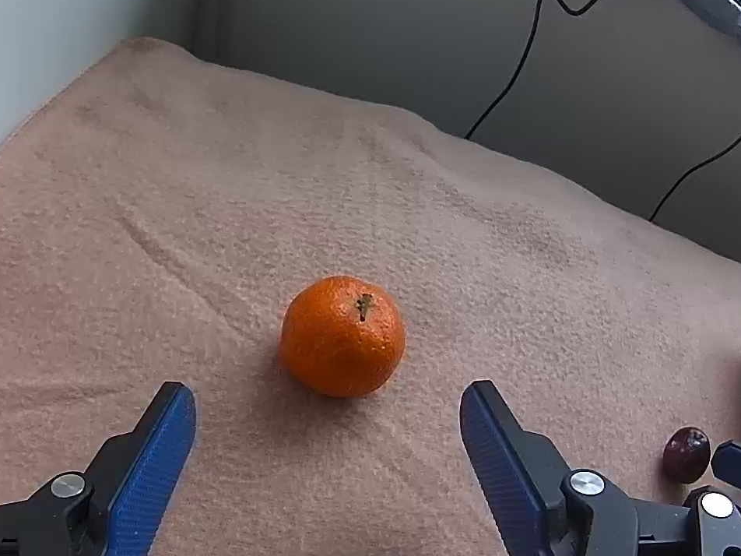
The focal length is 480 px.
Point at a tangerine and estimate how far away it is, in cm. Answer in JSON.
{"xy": [343, 336], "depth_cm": 12.8}
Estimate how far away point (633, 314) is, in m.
0.214
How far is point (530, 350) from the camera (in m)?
0.179
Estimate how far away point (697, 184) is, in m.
0.404
